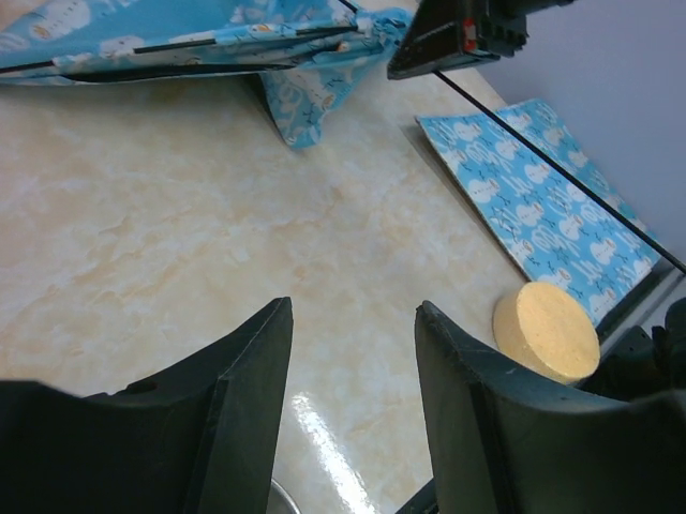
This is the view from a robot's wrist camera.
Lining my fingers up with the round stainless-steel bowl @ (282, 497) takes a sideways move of 42 mm to the left.
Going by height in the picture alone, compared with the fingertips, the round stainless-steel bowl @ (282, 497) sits lower.
